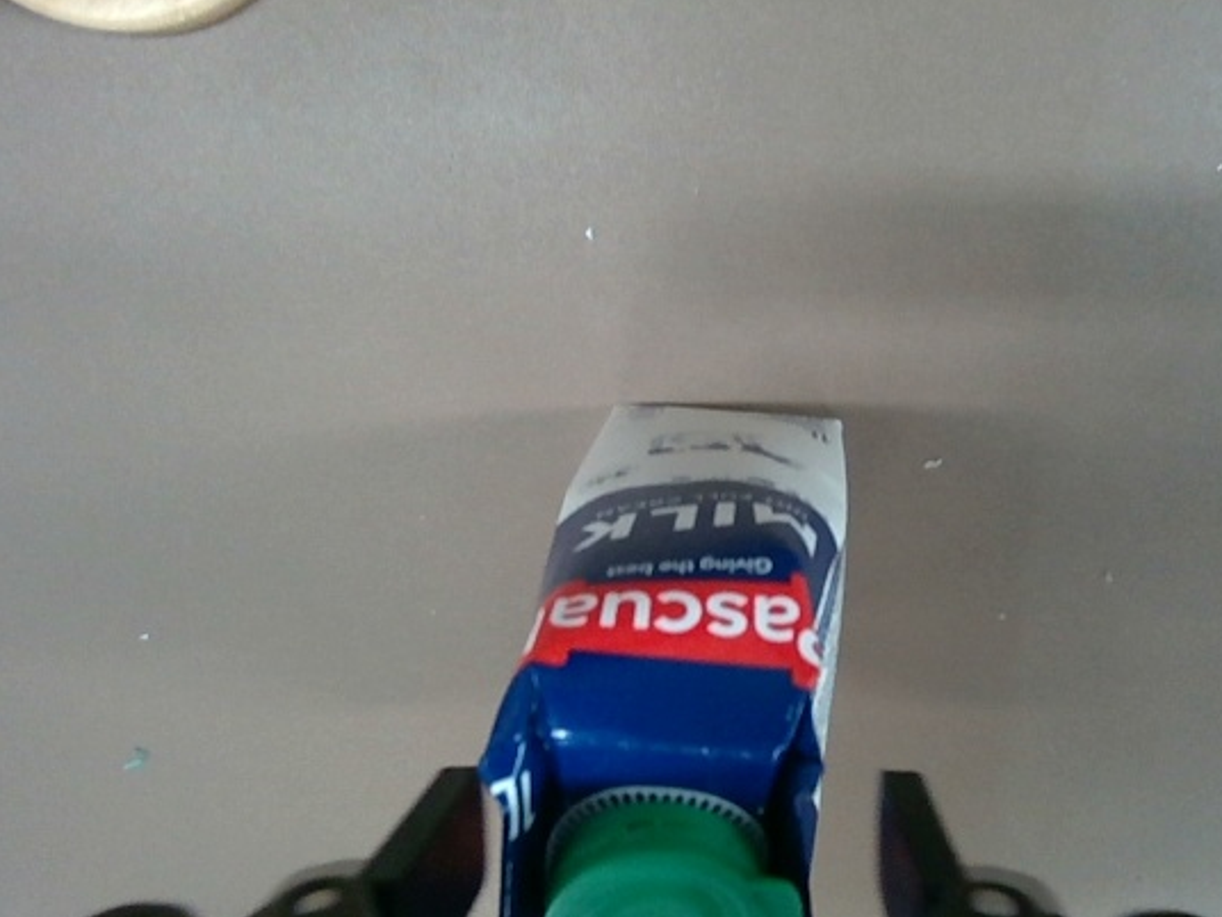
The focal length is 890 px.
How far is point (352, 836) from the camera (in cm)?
35.7
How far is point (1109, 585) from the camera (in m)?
0.309
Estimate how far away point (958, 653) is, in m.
0.321
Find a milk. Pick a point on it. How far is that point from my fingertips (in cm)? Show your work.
Where the fingertips would meet: at (679, 839), depth ≈ 16.4 cm
Milk: at (694, 562), depth ≈ 14.6 cm
Ahead = object depth − fingertip depth = 14.6 − 16.4 = -1.8 cm
Right of the fingertips ≈ 0.4 cm
Down from the fingertips ≈ -5.3 cm
Distance = √(ahead² + right² + down²) = √((-1.8)² + 0.4² + (-5.3)²) = 5.6 cm
